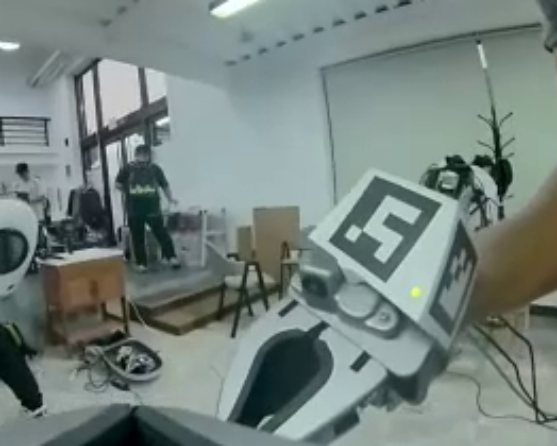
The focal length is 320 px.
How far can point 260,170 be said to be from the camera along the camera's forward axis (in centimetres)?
422.2

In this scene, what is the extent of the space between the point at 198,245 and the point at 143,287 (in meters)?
1.08

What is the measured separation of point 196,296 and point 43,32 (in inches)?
110.66

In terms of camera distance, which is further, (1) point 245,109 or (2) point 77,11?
(1) point 245,109

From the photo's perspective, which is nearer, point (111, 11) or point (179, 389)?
point (179, 389)

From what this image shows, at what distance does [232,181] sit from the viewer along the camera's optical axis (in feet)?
14.40

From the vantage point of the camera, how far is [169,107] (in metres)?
4.66

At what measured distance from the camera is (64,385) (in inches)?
60.92

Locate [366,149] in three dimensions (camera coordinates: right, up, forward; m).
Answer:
(0.990, 0.799, 3.811)

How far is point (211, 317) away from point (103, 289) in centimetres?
107.2

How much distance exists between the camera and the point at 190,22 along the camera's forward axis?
2.86 m

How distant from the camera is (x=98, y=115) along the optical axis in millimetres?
5280

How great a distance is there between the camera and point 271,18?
3128 millimetres

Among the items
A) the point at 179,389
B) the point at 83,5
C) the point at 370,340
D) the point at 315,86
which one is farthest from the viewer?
the point at 315,86

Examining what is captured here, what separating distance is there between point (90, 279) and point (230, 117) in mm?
2992

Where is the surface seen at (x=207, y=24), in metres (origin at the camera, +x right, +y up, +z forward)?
(-0.554, 1.992, 2.984)

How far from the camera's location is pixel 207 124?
444.3 centimetres

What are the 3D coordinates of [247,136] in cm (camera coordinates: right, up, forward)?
(-35.6, 111.1, 423.1)

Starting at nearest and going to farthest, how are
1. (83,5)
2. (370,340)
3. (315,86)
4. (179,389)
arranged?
(370,340) < (179,389) < (83,5) < (315,86)

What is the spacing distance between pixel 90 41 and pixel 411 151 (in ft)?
10.93

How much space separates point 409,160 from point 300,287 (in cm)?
377.6

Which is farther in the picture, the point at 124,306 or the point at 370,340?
the point at 124,306

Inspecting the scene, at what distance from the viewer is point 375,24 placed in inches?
134.09
